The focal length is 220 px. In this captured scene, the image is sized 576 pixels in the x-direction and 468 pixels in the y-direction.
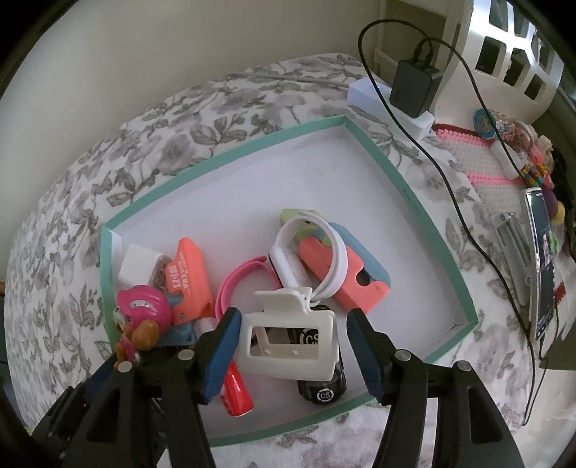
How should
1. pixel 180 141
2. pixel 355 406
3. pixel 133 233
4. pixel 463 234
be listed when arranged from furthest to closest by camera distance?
pixel 180 141, pixel 133 233, pixel 463 234, pixel 355 406

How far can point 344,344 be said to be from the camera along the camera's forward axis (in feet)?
0.499

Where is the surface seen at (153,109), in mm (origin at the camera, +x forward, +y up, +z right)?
(299, 282, -271)

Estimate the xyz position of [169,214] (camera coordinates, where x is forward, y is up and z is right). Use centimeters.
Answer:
(20.4, 4.0, -12.8)

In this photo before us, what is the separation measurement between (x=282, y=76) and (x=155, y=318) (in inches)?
15.13

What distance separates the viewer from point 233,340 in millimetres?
101

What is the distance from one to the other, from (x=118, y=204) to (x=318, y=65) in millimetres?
401

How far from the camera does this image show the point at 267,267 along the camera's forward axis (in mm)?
162

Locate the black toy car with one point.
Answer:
(321, 385)

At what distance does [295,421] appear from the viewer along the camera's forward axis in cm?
12.4

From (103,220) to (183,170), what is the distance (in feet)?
0.462

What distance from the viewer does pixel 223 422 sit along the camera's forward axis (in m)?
0.138

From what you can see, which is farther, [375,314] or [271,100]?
[271,100]

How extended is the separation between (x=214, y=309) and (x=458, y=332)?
7.61 inches

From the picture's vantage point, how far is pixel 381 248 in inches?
6.85

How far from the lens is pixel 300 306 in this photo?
10.9cm

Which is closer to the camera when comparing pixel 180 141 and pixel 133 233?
pixel 133 233

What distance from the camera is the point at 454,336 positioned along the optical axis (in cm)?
13.3
